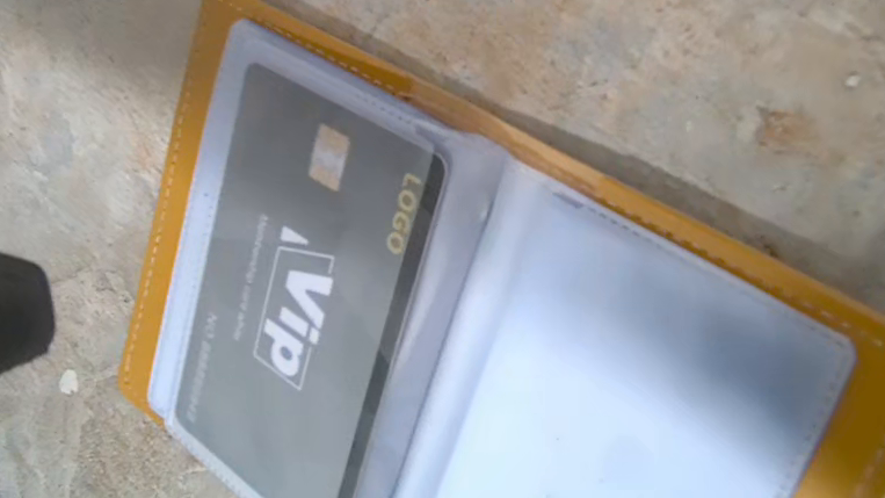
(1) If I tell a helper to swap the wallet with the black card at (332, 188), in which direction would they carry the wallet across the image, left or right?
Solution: left
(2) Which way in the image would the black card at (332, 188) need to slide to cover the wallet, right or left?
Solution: right
